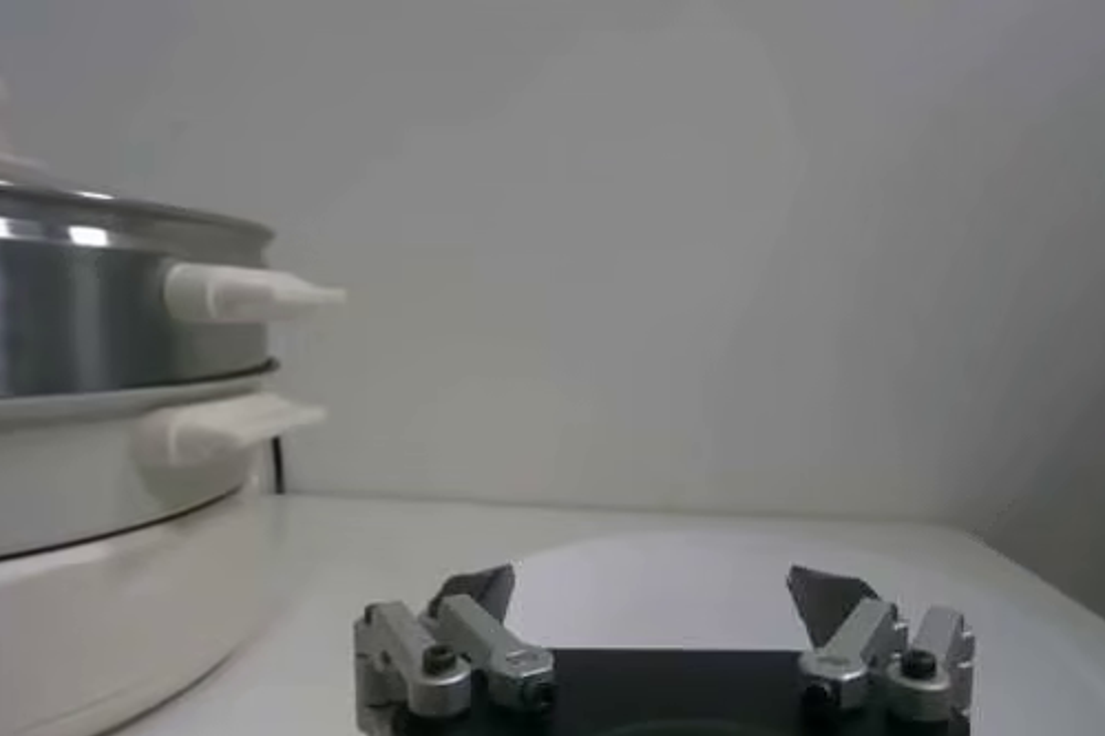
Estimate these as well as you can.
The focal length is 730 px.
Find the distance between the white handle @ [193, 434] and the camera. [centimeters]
29.1 cm

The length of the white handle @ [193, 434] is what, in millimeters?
86 mm

